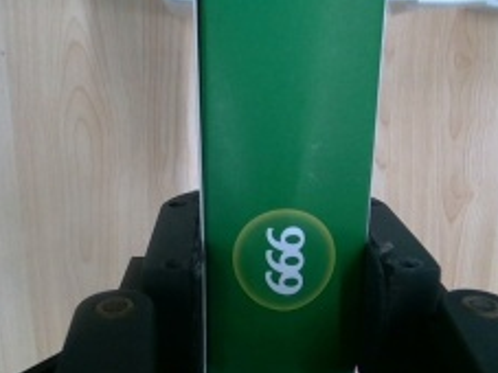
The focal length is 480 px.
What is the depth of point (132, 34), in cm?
32.2
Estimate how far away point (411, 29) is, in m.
0.344
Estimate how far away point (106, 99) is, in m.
0.330
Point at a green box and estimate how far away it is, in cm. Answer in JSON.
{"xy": [288, 216], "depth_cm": 8.2}
